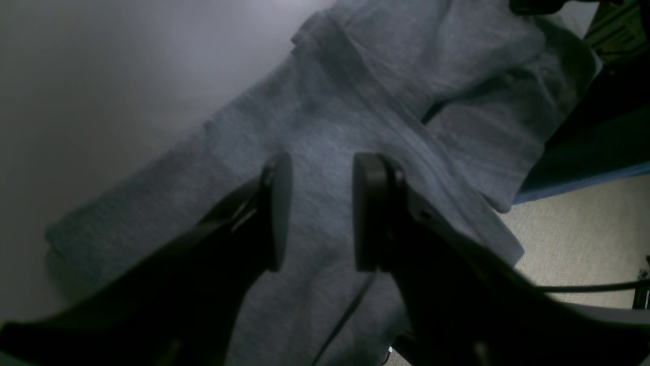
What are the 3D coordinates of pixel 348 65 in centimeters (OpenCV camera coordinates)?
(1.5, -9.6, 22.1)

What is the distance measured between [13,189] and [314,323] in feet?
0.67

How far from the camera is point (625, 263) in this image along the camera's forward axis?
1257mm

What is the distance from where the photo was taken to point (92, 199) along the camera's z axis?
0.17 meters

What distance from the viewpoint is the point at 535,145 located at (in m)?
0.26

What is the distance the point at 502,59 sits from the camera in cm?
26.5

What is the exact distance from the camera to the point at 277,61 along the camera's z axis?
220mm

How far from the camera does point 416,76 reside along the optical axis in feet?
0.78

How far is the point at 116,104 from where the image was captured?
0.611 ft

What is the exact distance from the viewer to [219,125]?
0.20 meters

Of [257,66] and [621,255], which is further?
[621,255]

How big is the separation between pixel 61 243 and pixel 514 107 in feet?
1.22

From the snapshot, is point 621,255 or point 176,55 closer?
point 176,55

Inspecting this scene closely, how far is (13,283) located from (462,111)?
0.34m

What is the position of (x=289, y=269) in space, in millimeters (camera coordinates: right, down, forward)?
(-28, 57, 189)

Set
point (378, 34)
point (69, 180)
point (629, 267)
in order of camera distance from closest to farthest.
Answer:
point (69, 180), point (378, 34), point (629, 267)

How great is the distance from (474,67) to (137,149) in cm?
28.7
